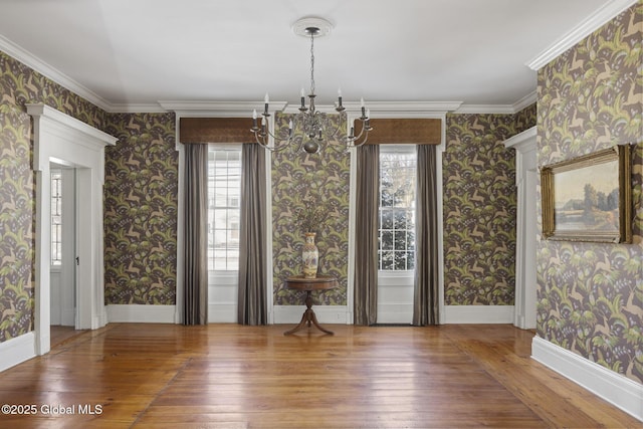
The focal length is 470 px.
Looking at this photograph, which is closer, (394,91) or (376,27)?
(376,27)

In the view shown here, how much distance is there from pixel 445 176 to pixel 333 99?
6.08 ft

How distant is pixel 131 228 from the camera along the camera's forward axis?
250 inches

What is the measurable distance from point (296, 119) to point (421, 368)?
373 centimetres

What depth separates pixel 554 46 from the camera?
4238 millimetres

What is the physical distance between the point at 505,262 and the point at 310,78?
3.61 metres

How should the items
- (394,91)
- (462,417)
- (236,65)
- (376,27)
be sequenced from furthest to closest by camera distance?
(394,91) → (236,65) → (376,27) → (462,417)

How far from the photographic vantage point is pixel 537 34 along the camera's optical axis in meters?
4.04

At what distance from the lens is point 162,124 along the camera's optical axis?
641 cm

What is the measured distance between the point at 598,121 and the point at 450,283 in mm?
3222

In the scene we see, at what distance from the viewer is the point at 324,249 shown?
20.8 feet

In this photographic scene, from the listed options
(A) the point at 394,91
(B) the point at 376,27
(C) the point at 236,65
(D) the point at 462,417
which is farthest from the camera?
(A) the point at 394,91

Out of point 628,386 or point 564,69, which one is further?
point 564,69

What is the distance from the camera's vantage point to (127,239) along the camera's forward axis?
636 centimetres

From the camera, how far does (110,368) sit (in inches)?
169

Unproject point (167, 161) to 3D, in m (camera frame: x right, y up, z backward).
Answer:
(-2.11, 0.73, -6.39)

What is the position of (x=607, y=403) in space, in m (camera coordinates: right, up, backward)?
(2.10, -1.39, -3.44)

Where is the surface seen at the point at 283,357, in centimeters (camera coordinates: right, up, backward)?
(-38, -142, -466)

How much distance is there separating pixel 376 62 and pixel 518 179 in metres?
2.71

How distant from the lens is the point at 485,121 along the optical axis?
6406mm

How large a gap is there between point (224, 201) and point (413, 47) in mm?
3366

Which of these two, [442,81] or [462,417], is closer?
[462,417]

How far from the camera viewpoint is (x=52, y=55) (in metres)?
4.55
